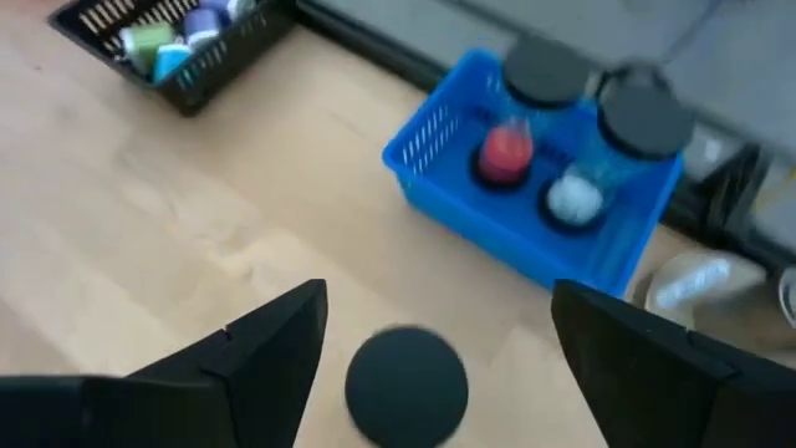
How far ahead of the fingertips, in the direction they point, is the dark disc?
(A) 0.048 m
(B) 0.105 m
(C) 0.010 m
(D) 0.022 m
D
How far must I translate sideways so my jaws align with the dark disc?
0.008 m left
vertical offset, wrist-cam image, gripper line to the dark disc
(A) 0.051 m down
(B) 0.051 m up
A
